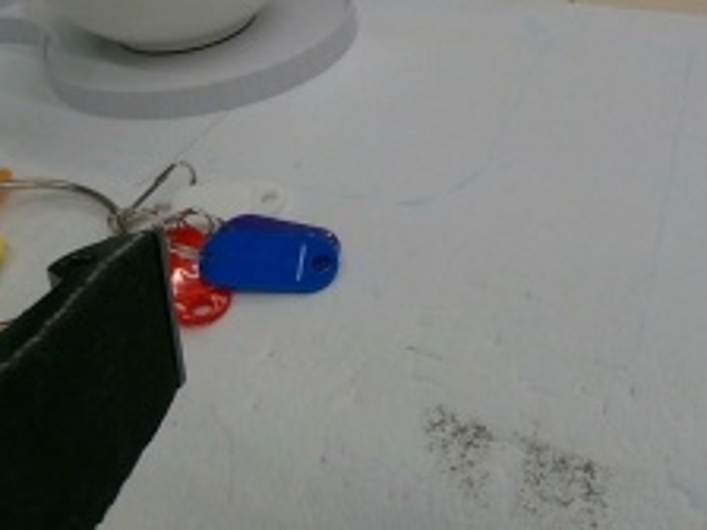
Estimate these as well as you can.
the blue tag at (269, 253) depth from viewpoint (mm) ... 230
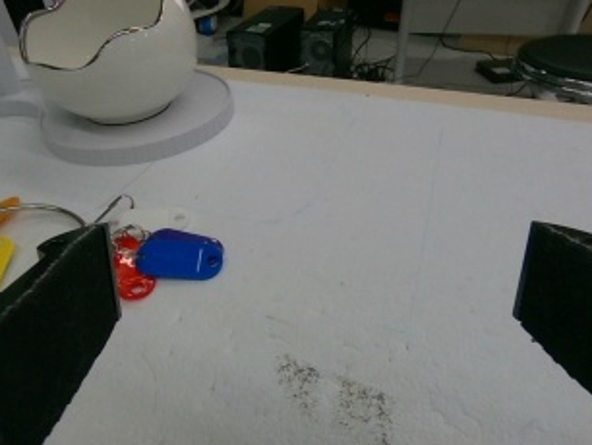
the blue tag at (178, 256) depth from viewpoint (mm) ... 225
